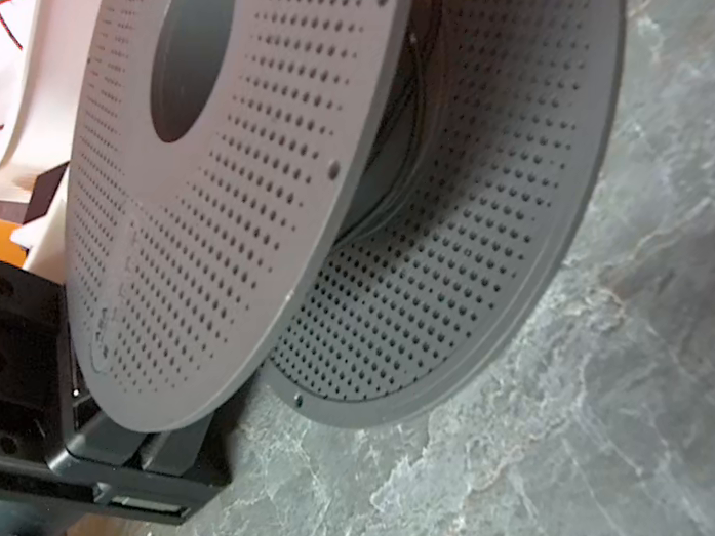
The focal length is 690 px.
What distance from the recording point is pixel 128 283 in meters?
0.195

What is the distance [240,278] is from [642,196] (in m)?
0.088

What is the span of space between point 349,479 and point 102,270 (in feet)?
0.313

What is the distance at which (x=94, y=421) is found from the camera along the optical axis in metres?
0.222

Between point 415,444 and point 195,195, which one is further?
point 415,444

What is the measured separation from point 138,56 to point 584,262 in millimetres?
149

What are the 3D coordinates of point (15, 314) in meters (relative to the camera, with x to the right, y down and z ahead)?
(-0.111, 0.013, 0.238)

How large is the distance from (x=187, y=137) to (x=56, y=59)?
10.66 inches

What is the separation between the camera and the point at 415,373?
0.198m

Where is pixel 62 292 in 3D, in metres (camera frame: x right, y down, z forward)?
(-0.104, 0.007, 0.256)

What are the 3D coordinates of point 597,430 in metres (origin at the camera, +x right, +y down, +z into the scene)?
(0.053, 0.033, 0.151)

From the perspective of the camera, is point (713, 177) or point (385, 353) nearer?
point (713, 177)

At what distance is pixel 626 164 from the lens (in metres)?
0.152

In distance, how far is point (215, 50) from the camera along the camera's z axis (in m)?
0.197

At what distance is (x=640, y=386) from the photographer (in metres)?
0.143

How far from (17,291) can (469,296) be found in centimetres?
15.5

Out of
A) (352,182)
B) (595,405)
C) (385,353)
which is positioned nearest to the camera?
(352,182)

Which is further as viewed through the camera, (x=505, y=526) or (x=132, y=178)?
(x=132, y=178)

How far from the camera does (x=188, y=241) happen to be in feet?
0.552

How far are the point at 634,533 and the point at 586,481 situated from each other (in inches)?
0.55

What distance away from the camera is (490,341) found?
178 millimetres

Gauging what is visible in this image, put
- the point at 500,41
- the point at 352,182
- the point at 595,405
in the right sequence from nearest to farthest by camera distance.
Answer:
the point at 352,182 < the point at 595,405 < the point at 500,41

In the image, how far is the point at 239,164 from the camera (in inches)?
6.10
